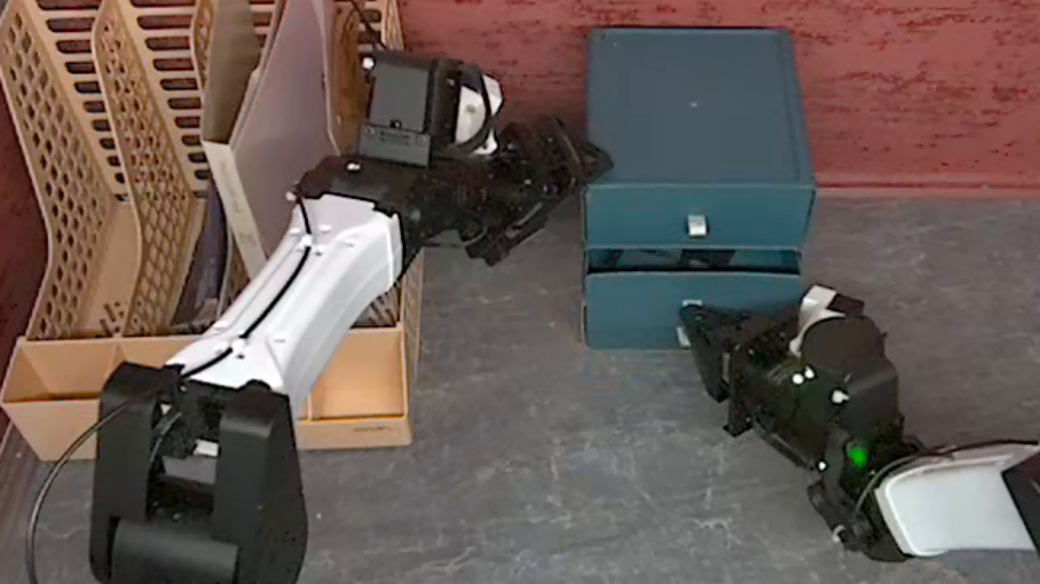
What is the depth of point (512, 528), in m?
0.989
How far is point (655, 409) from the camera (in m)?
1.065
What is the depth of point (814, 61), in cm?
113.7
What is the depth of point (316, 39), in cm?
92.0
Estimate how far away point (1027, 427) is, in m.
1.058
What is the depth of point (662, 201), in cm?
94.3
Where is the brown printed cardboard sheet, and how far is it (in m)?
(236, 31), 0.986 m
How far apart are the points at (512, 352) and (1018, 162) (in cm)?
58.6
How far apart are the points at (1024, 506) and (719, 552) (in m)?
0.414
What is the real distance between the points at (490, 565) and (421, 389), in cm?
19.4
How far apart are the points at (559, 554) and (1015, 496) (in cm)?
46.0
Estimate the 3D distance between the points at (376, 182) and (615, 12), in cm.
43.7
